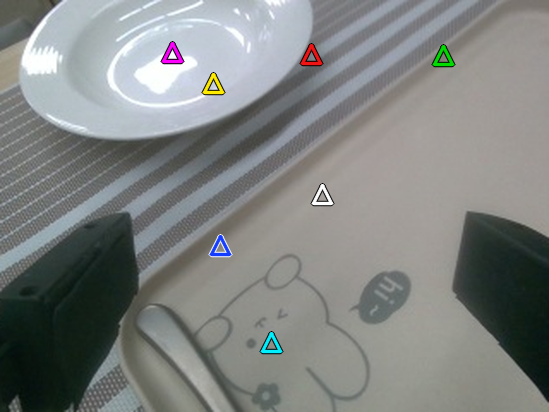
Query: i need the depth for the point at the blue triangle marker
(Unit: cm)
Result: 20.2 cm
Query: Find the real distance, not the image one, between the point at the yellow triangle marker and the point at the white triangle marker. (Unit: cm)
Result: 12.2 cm
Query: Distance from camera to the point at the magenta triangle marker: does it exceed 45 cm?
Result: no
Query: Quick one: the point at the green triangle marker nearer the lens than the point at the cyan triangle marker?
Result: no
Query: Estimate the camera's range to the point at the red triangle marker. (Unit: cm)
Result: 28.6 cm
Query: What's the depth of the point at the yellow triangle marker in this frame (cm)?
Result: 27.0 cm
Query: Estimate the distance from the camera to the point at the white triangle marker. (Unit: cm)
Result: 21.7 cm
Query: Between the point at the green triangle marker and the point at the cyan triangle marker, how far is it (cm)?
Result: 22.8 cm
